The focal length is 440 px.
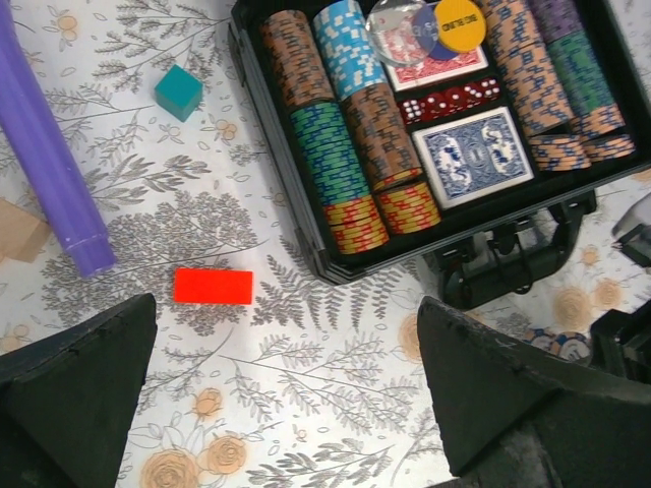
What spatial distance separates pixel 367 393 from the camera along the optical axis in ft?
1.113

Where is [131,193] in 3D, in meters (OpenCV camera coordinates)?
(-0.142, -0.037, 0.309)

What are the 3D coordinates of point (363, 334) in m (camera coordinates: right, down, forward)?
(0.029, 0.071, 0.345)

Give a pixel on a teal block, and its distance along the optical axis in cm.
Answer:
(178, 92), 30.4 cm

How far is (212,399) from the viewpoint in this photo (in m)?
0.306

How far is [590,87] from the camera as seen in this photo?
38.1cm

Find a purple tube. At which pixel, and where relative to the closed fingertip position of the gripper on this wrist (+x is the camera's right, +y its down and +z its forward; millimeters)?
[23, 122], offset (-180, -99, 117)

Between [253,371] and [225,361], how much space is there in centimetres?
2.2

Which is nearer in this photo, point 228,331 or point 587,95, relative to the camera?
point 228,331

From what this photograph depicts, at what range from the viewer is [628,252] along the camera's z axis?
247 mm

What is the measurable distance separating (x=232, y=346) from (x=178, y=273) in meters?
0.067

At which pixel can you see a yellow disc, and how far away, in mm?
(460, 22), 367 mm

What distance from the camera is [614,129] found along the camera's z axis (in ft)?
1.284

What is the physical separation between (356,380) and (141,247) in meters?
0.190

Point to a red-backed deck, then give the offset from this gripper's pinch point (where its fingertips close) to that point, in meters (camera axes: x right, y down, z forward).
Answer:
(429, 69), offset (0.099, -0.162, 0.215)

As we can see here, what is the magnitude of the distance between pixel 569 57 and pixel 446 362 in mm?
364

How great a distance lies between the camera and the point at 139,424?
0.953ft

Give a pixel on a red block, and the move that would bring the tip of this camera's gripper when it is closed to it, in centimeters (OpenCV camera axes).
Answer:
(212,285), offset (-6.5, 0.9, 15.2)

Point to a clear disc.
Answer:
[395,21]

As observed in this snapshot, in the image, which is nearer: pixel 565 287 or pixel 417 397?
pixel 417 397

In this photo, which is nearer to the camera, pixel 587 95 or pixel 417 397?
pixel 417 397

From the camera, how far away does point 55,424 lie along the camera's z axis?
8.2 centimetres

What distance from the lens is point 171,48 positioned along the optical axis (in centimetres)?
33.1
